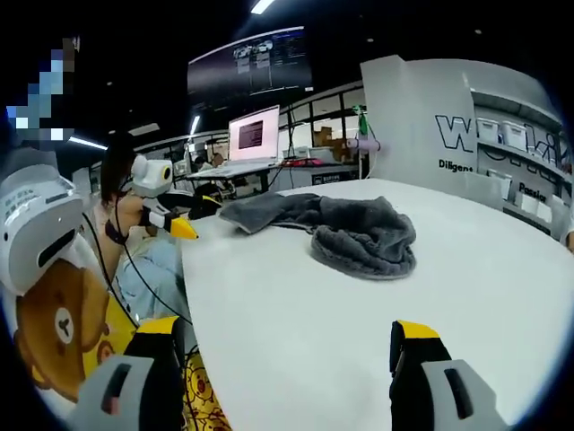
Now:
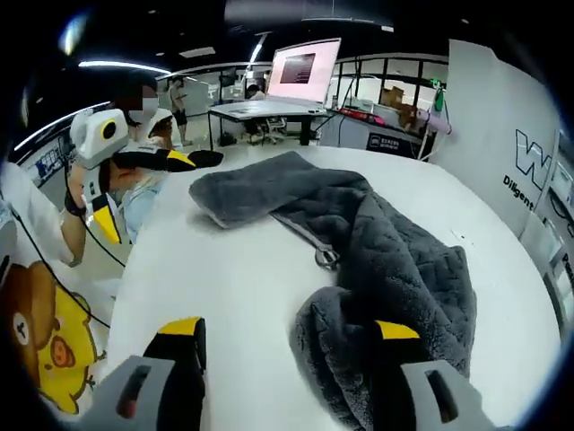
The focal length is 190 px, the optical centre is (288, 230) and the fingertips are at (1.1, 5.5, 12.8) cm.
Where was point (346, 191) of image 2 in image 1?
[310, 200]
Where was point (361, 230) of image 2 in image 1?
[325, 204]
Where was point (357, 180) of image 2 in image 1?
[314, 196]
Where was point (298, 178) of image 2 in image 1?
[281, 200]
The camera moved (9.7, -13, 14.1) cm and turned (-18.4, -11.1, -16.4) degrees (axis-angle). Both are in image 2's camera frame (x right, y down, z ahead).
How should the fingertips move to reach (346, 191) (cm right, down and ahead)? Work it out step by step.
Match in image 1: (310, 200)
Lens distortion: small
Corrected for the turn = (310, 200) rotated by (18.4, 11.1, 16.4) degrees = (372, 144)
Parallax in y = 144 - 191 = -47 px
Pixels from centre = 144 - 230 = -86 px
Depth = (focal length · move down - pixels from centre · move ahead) / parallax = (190 · (-13) - (-86) · 14.1) / (-47) = (-2470 - (-1212.6)) / (-47) = -1257.4 / (-47) = 26.8 cm
Right of the camera ≈ 8.6 cm
Down from the camera ≈ -5.7 cm
From the fingertips = (right, down, depth) - fingertips = (8.6, -5.7, 26.8) - (1.1, 5.5, 12.8) = (7.5, -11.2, 14.0) cm
Between the fingers? no
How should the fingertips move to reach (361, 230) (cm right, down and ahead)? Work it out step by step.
Match in image 1: (325, 204)
Lens distortion: small
Corrected for the turn = (325, 204) rotated by (18.4, 11.1, 16.4) degrees = (387, 153)
Parallax in y = 153 - 230 = -77 px
Pixels from centre = 153 - 230 = -77 px
Depth = (focal length · move down - pixels from centre · move ahead) / parallax = (190 · (-13) - (-77) · 14.1) / (-77) = (-2470 - (-1085.7)) / (-77) = -1384.3 / (-77) = 18.0 cm
Right of the camera ≈ 7.3 cm
Down from the camera ≈ 0.0 cm
From the fingertips = (right, down, depth) - fingertips = (7.3, 0.0, 18.0) - (1.1, 5.5, 12.8) = (6.2, -5.5, 5.2) cm
Between the fingers? no
